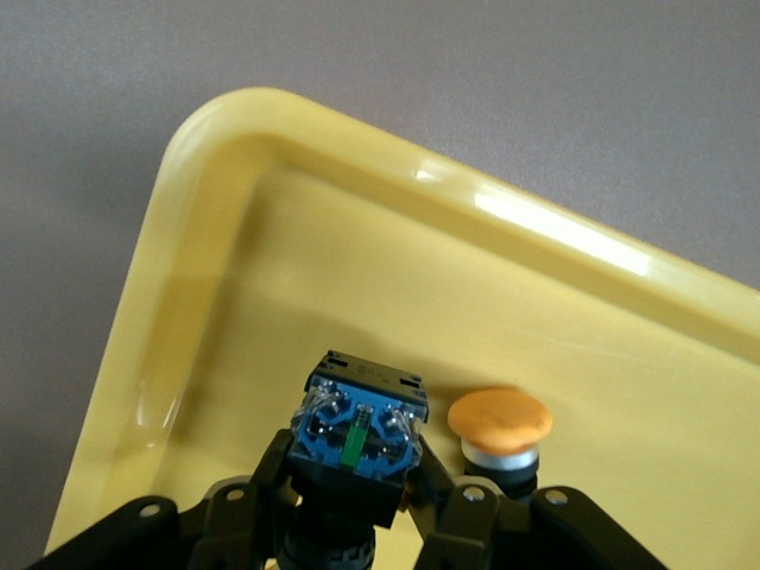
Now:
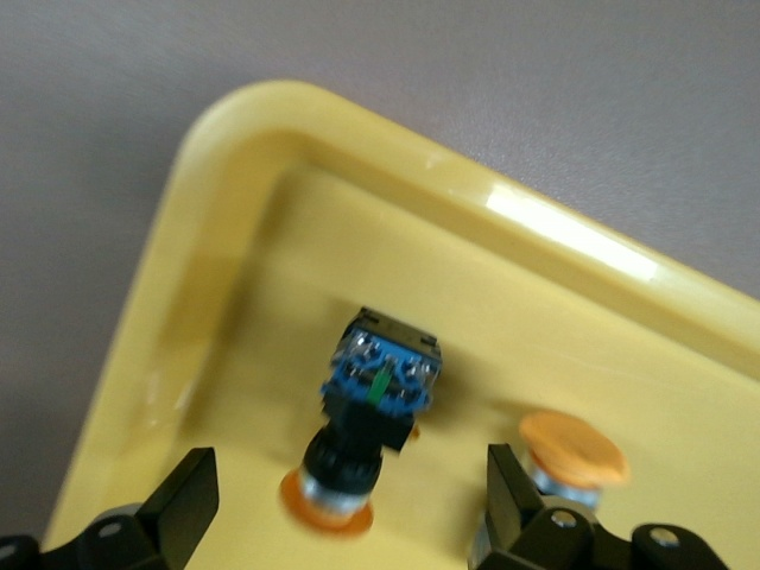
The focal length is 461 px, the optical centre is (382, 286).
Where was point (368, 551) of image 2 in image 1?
hidden
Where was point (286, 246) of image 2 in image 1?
[268, 245]
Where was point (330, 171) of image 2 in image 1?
[305, 172]
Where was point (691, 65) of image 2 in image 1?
[632, 57]
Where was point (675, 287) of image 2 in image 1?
[629, 260]
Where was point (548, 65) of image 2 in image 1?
[501, 64]
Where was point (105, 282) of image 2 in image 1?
[97, 289]
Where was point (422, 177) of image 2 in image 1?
[388, 170]
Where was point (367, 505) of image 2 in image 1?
hidden
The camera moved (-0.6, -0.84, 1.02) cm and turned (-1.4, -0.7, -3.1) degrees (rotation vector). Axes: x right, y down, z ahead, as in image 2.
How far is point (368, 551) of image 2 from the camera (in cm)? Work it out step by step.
Same point in image 1: hidden, so can't triangulate
Depth by eye ~ 20.4 cm
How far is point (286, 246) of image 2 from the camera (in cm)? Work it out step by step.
Same point in image 1: (268, 245)
Lens distortion: small
With the camera's turn undone = (268, 245) rotated by (1.4, 0.7, 3.1) degrees = (276, 228)
Disparity in y = 228 - 246 = -18 px
Pixels from centre = 228 - 286 = -58 px
Depth = (focal length * move down - pixels from centre * move ahead) / disparity = (461 * (-0.84) - (-58) * 1.02) / (-18) = (-387.24 - (-59.16)) / (-18) = -328.08 / (-18) = 18.2 cm
